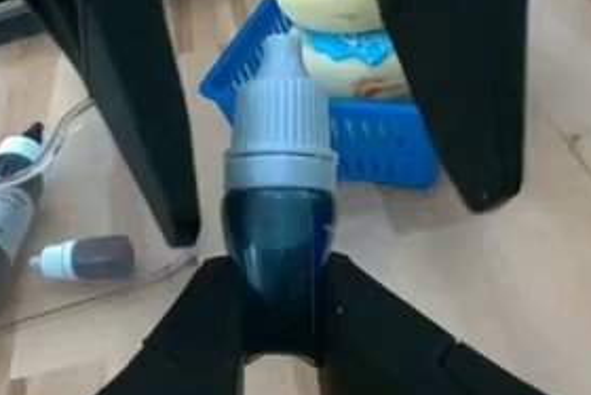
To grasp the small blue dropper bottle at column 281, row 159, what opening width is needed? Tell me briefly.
Around 1.5 centimetres across.
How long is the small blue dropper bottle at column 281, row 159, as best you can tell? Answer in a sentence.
I make the small blue dropper bottle at column 281, row 159 about 4.7 centimetres.
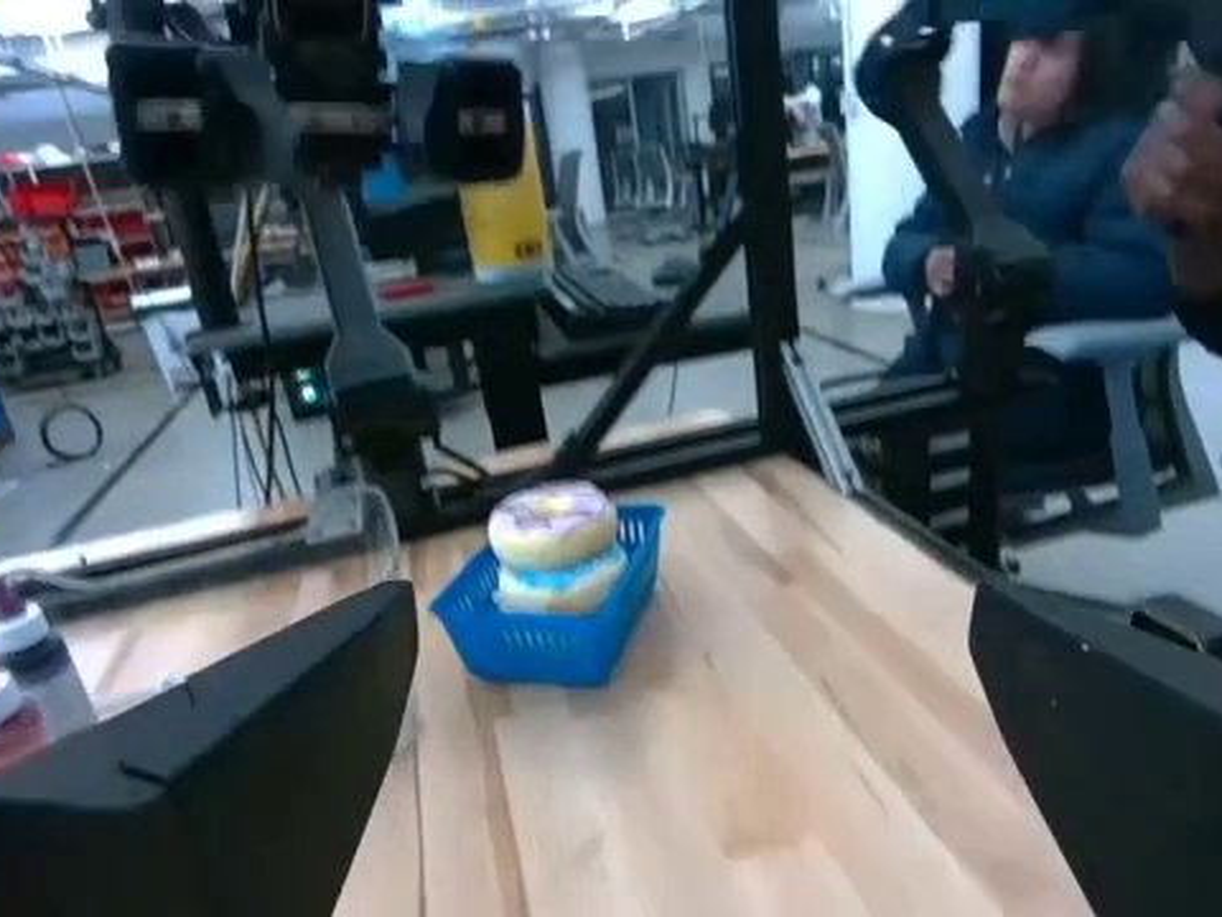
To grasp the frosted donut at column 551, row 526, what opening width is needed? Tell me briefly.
Around 7.8 centimetres across.
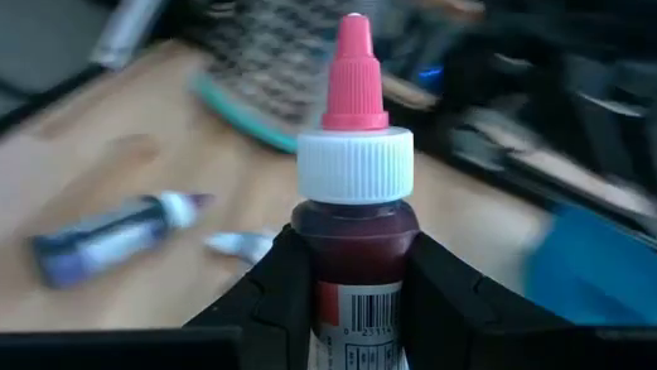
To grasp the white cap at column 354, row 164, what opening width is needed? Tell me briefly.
Around 1.5 centimetres across.
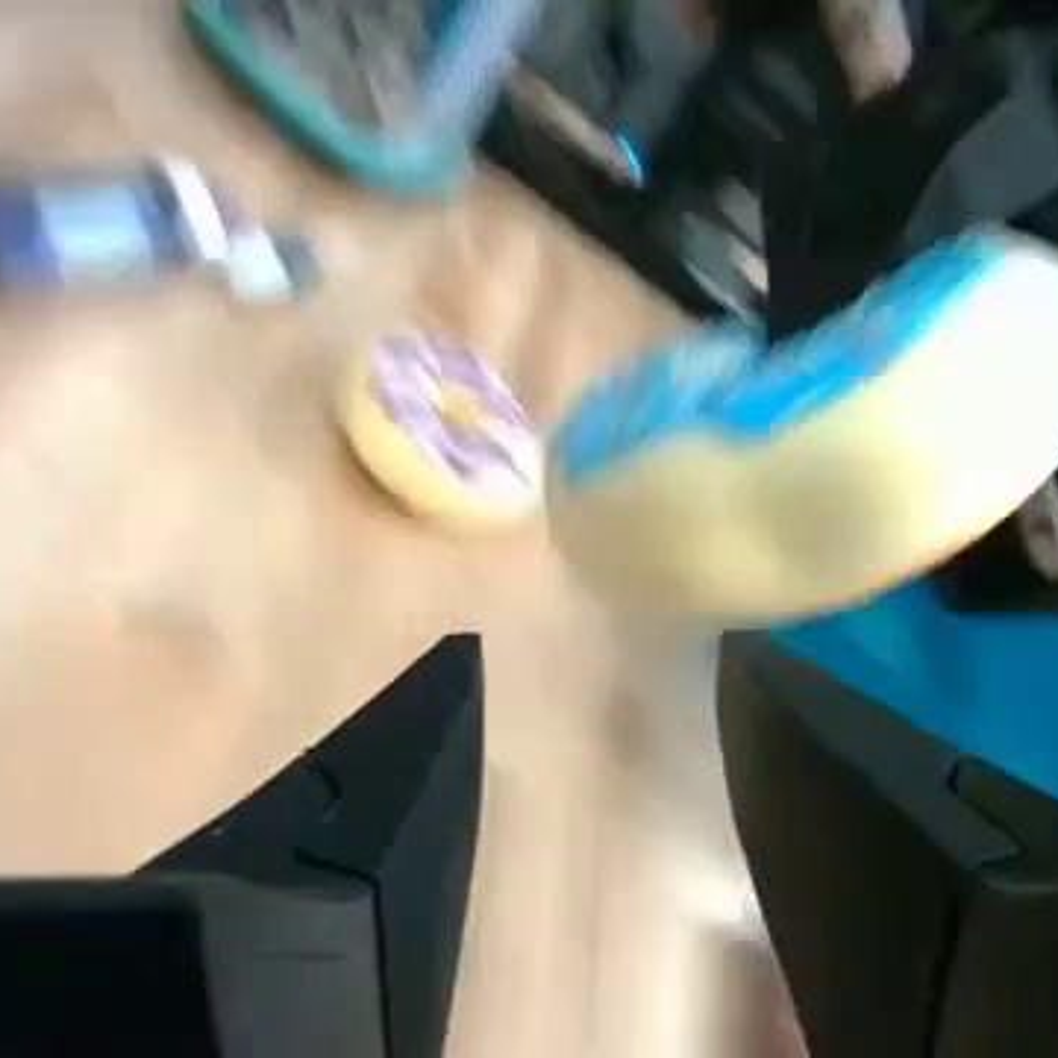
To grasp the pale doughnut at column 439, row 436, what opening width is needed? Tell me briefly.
Around 8.6 centimetres across.
